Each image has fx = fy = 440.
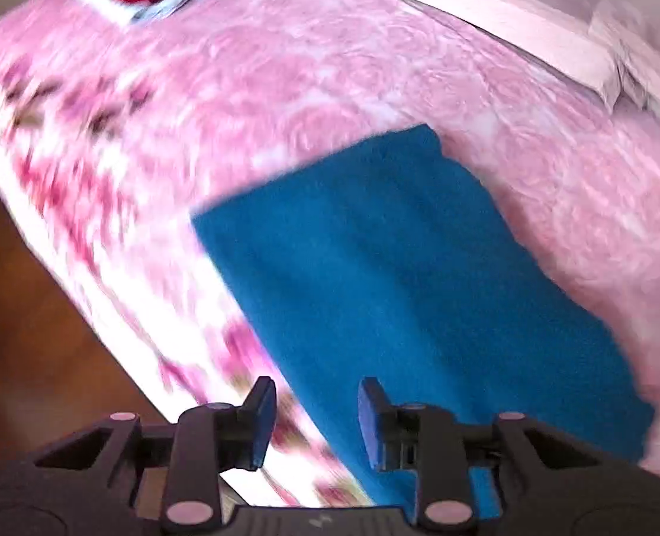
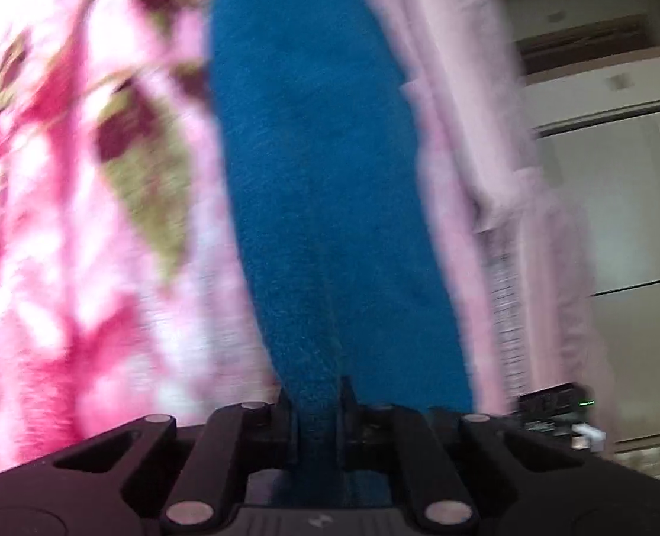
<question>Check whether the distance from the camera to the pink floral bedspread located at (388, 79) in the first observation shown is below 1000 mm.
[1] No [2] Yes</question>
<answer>[2] Yes</answer>
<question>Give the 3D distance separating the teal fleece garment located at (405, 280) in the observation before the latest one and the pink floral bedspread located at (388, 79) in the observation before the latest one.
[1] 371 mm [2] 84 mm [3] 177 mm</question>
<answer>[1] 371 mm</answer>
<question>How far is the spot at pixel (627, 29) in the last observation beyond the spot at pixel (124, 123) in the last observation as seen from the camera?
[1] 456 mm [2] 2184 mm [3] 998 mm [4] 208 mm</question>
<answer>[2] 2184 mm</answer>
